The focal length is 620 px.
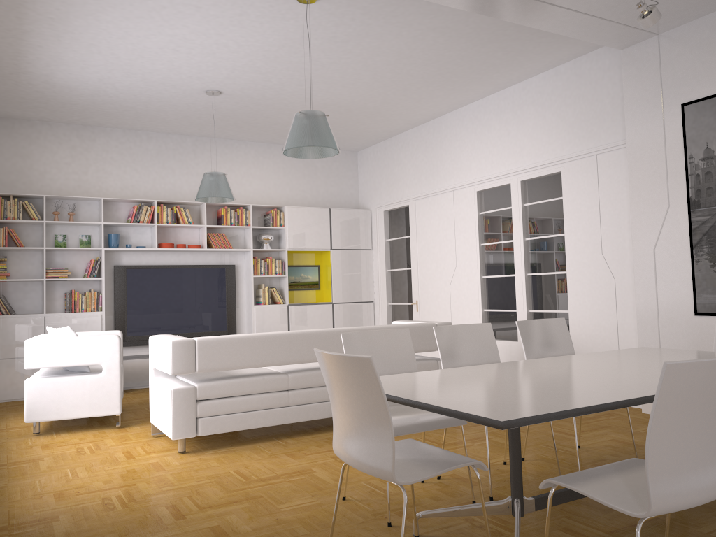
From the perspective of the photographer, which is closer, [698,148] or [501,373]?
[501,373]

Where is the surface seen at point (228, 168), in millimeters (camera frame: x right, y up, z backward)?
(-1932, 1291, -9235)

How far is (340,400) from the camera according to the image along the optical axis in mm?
2513

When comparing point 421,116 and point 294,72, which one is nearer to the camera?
point 294,72

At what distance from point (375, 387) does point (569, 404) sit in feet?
2.35

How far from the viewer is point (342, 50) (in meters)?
6.01

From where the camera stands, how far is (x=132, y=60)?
20.0ft

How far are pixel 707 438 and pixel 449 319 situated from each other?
247 inches

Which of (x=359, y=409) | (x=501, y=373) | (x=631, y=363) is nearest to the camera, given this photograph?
(x=359, y=409)

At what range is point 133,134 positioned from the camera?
28.2ft

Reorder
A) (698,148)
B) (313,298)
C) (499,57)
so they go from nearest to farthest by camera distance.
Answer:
(698,148), (499,57), (313,298)

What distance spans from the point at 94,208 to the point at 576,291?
6.10 meters

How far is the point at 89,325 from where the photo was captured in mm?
7803

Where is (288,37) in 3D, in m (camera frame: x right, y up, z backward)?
(-0.63, 1.99, -5.66)

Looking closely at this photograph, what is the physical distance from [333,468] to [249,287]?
17.0 ft

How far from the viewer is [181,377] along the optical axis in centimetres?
504

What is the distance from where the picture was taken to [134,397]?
734cm

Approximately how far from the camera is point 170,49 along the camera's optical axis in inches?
230

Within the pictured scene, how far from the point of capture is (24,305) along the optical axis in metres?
7.72

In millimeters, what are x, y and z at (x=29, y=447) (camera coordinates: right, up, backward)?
(-2627, -1539, -4960)

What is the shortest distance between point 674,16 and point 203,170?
631cm

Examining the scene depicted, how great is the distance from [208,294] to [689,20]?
6.57 meters

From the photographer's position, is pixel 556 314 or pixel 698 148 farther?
pixel 556 314
